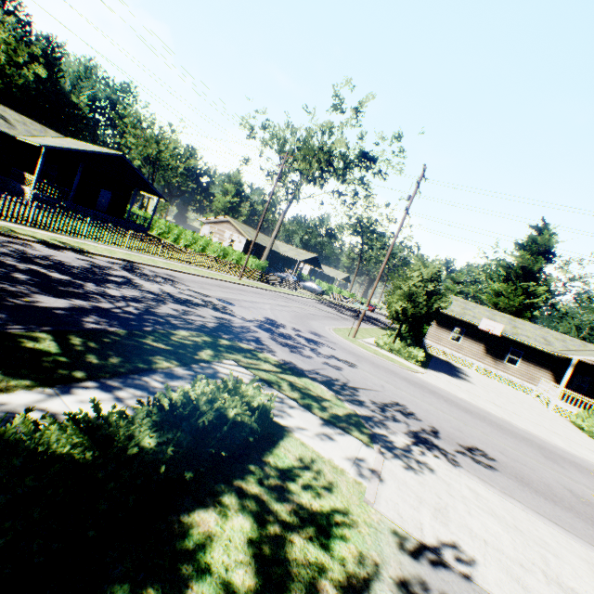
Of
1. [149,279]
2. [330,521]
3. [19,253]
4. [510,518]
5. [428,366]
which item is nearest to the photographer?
[330,521]

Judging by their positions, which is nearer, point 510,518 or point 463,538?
point 463,538

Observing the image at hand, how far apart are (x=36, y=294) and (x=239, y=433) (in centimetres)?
685

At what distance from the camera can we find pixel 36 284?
823 centimetres

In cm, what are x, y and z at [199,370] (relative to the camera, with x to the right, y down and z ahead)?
(-223, 168, 677)

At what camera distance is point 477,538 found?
4.93 m

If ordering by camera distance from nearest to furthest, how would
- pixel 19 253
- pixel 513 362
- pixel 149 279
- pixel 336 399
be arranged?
pixel 336 399 → pixel 19 253 → pixel 149 279 → pixel 513 362

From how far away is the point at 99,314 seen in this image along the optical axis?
314 inches

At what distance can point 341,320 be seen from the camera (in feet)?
91.8

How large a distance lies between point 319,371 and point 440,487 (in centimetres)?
511

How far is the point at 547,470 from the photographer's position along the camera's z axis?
31.7 feet

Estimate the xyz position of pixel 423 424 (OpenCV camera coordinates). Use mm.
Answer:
(3959, 3988, 9281)

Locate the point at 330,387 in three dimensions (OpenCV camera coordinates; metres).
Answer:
(1.06, 2.83, 9.29)

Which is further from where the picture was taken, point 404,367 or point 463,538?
point 404,367

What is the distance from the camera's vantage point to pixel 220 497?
3836mm

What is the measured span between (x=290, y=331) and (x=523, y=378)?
25165 mm

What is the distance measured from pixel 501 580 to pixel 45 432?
6222mm

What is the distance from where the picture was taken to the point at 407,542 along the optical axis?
432 cm

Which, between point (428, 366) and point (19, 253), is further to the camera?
point (428, 366)

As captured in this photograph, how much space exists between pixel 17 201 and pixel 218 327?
40.7ft

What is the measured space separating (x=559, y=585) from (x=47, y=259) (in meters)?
15.7

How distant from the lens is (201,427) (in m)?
4.27

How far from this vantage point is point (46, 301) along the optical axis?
24.5ft
